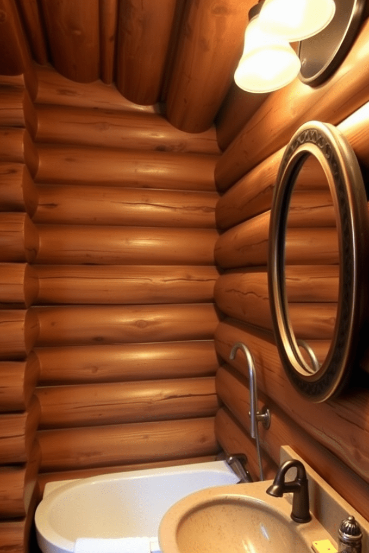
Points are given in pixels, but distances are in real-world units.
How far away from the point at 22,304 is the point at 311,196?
1.33 metres

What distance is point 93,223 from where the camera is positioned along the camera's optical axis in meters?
2.24

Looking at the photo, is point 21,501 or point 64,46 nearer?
point 21,501

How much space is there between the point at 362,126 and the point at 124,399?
170cm

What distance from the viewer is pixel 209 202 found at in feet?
7.90

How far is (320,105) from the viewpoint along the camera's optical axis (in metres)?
1.25

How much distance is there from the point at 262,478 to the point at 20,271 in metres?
1.43

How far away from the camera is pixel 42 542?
153cm

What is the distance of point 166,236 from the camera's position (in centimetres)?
230

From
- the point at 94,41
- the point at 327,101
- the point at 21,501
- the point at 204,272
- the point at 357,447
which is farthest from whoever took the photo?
the point at 204,272

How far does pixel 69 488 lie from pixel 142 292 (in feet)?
3.69

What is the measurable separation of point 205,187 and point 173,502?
1850 millimetres

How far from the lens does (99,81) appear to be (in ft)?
7.58

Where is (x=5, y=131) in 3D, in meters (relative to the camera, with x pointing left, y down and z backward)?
(0.84, -0.67, -1.85)

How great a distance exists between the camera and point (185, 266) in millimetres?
2349

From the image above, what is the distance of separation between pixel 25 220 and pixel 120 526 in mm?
1694

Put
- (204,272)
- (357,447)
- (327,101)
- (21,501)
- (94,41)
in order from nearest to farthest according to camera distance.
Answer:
(357,447) < (327,101) < (21,501) < (94,41) < (204,272)

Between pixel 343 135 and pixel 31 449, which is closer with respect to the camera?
pixel 343 135

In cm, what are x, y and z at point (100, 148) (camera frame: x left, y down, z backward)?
(48, -72, -229)

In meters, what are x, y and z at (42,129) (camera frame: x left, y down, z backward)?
(0.78, -0.79, -2.20)

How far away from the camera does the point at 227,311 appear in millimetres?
2149

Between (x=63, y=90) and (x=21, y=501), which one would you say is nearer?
(x=21, y=501)

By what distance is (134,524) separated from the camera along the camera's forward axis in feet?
6.51
